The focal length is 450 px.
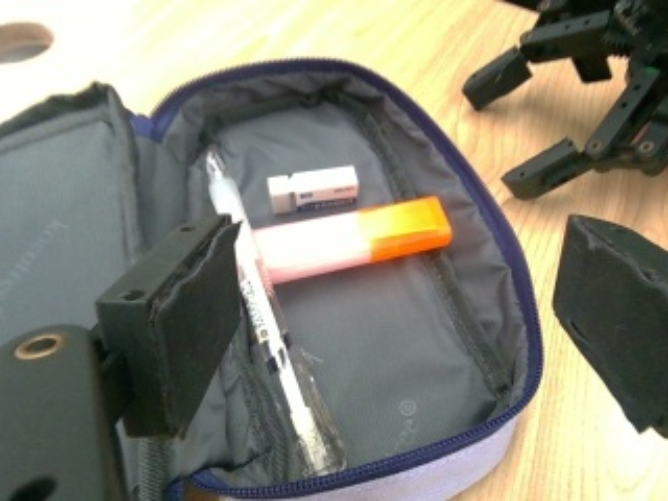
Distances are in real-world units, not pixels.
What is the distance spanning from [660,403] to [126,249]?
0.578 feet

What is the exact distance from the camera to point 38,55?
0.32 m

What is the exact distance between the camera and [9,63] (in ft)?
0.99

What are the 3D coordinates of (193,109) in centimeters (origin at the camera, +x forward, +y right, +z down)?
(24.1, -7.3, -7.3)

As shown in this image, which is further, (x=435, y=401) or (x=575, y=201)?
(x=575, y=201)

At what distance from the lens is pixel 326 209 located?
232 millimetres

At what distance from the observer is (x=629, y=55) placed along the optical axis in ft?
0.75

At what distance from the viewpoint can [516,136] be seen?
27.9 cm

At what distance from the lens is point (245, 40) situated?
0.33m

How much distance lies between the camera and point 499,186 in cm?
25.4

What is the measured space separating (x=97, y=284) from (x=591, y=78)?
29.0cm

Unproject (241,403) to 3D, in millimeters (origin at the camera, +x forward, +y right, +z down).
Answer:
(177, -35, 59)

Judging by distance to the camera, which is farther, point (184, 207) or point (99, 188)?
point (184, 207)

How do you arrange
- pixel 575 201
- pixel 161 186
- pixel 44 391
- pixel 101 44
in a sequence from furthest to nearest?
1. pixel 101 44
2. pixel 575 201
3. pixel 161 186
4. pixel 44 391

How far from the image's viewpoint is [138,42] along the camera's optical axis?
31.9 cm

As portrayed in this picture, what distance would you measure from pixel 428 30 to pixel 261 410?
0.986 ft

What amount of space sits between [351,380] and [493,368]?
58mm
